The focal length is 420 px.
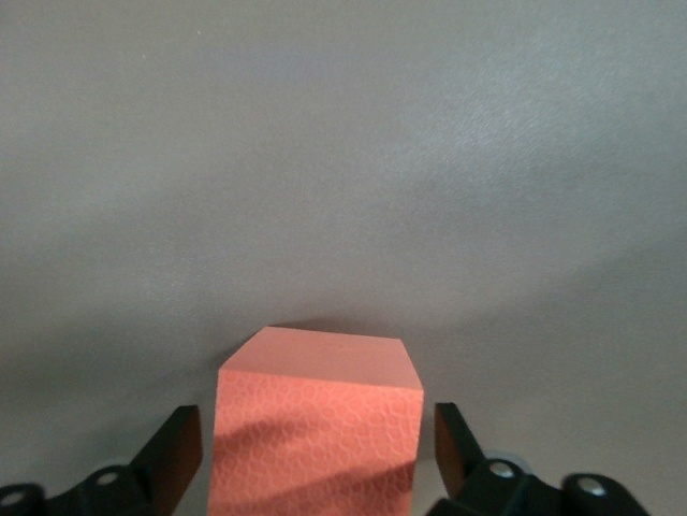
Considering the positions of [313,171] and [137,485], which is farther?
[313,171]

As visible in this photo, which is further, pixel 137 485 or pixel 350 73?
pixel 350 73

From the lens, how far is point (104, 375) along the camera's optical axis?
0.598ft

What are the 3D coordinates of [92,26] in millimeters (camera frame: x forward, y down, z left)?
(175, -99, 108)

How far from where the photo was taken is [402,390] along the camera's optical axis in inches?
4.64

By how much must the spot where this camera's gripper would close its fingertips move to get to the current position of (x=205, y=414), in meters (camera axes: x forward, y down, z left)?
(0.019, 0.009, 0.051)

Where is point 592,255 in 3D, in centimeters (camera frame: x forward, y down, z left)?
(17.7, -0.2, -10.6)

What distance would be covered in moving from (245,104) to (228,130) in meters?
0.013

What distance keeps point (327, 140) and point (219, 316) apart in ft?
0.292

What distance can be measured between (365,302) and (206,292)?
0.069 meters

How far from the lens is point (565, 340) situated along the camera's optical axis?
0.587 feet

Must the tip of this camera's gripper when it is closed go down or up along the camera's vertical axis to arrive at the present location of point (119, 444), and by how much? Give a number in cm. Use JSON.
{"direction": "down", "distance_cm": 2.3}

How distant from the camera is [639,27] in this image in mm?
173

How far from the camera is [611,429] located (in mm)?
180

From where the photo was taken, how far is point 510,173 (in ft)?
0.578

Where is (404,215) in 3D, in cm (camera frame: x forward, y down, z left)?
(17.8, -1.9, -2.5)

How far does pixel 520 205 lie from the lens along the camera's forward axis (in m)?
0.177

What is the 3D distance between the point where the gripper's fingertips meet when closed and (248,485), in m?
0.049

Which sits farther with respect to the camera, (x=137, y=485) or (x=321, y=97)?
(x=321, y=97)

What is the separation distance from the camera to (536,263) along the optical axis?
0.583 feet

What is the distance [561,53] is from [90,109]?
0.663ft

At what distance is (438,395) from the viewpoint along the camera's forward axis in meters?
0.181

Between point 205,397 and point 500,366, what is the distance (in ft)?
0.426

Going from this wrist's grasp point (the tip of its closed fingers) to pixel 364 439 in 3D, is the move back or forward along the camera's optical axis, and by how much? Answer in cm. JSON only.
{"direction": "back", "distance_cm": 4.6}
